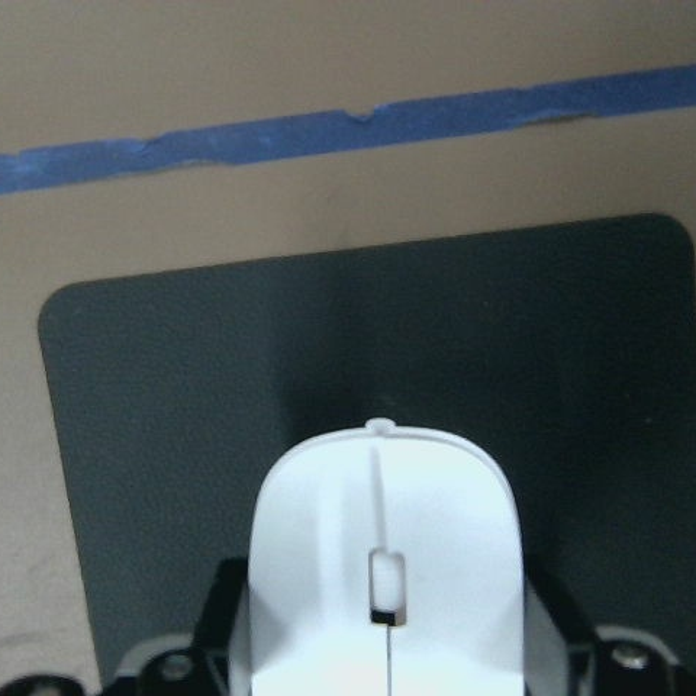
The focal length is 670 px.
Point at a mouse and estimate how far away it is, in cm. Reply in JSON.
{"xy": [380, 566], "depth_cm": 13.5}
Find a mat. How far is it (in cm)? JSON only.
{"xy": [152, 377], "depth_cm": 17.5}
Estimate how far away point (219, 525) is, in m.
0.18
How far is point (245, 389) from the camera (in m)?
0.18
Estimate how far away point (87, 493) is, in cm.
17.8
